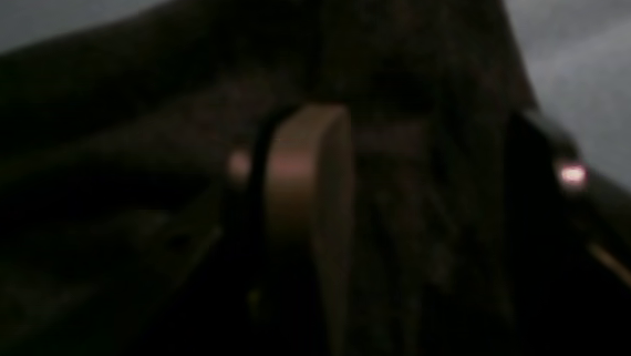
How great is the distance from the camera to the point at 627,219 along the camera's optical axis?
7.7cm

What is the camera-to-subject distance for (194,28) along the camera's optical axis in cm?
13.8

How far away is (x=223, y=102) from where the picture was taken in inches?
5.34

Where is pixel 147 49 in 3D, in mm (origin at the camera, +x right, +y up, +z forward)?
(-35, 28, 139)

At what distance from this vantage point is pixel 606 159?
133 mm

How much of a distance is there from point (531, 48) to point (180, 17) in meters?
0.081

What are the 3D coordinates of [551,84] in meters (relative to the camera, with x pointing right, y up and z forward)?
(0.057, 0.022, 0.139)

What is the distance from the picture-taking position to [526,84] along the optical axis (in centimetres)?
13.2

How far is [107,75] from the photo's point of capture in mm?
139

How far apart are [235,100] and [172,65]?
16 millimetres

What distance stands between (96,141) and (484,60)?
3.28 inches

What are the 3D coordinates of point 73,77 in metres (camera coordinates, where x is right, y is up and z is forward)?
(-0.050, 0.021, 0.140)

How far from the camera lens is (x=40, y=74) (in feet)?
0.464

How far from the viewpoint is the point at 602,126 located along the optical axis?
134mm

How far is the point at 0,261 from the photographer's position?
0.133 m

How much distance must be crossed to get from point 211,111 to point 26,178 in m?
0.039
